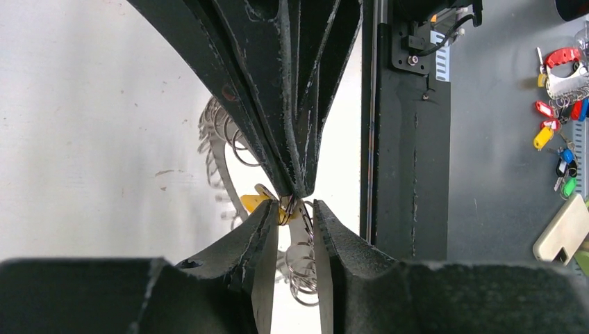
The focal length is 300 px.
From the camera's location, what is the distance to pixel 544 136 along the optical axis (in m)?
0.54

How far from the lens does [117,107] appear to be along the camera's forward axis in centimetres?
28.7

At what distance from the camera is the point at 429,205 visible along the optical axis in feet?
1.42

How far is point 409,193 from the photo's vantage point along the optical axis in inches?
16.57

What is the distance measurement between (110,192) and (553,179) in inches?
27.66

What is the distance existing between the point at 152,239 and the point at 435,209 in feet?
1.22

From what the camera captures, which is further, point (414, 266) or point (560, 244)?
point (560, 244)

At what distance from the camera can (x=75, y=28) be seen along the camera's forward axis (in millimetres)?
275

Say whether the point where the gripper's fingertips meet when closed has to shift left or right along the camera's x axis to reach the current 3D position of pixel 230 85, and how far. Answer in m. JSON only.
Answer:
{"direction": "left", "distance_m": 0.020}

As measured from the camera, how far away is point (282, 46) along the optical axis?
0.08 meters

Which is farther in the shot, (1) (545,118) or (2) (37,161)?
(1) (545,118)

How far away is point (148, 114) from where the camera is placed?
29.7 cm

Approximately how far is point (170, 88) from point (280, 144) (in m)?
0.25

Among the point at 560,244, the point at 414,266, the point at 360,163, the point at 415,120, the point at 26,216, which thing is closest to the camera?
the point at 414,266

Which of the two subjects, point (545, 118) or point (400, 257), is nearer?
point (400, 257)

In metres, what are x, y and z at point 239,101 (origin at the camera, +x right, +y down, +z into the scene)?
(-0.019, -0.022, 0.098)

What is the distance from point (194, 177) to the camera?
0.31m

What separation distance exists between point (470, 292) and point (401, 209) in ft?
1.33

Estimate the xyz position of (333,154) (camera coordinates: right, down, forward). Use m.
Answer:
(0.043, -0.018, 0.375)

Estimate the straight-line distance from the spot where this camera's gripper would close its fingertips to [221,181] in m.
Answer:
0.19

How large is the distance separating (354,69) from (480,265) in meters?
0.39

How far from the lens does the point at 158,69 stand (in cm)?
30.1

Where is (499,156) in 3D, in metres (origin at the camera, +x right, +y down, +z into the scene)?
(0.331, -0.019, 0.494)

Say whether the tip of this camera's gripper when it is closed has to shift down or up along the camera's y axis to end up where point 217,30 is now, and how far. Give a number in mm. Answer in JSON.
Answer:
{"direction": "up", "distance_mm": 55}

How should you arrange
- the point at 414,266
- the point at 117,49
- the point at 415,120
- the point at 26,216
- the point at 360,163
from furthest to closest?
1. the point at 415,120
2. the point at 360,163
3. the point at 117,49
4. the point at 26,216
5. the point at 414,266

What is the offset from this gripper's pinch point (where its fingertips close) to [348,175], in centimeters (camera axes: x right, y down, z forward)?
(6.4, -1.0, 23.3)

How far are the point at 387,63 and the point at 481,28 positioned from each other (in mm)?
208
